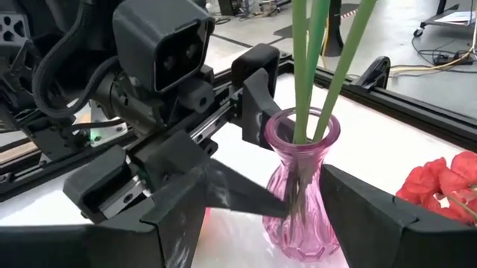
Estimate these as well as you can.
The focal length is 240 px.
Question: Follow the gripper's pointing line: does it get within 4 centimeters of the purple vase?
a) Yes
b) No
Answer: b) No

